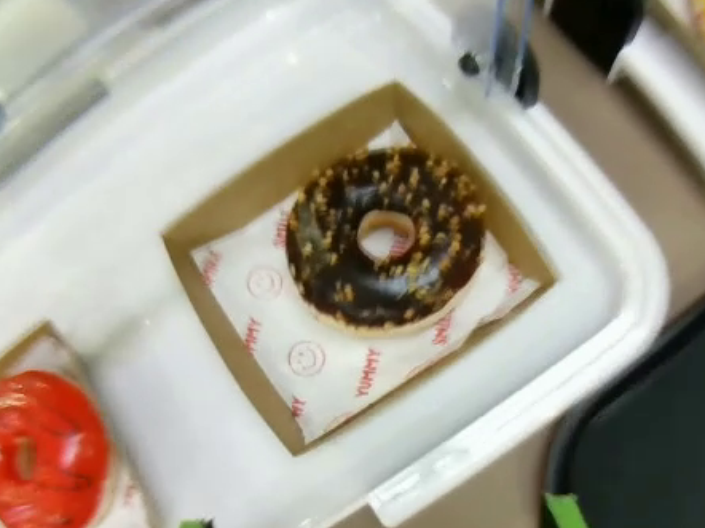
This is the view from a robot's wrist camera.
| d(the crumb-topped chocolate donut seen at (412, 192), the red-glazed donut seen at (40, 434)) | 0.217 metres |
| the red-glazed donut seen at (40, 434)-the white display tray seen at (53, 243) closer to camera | the red-glazed donut |
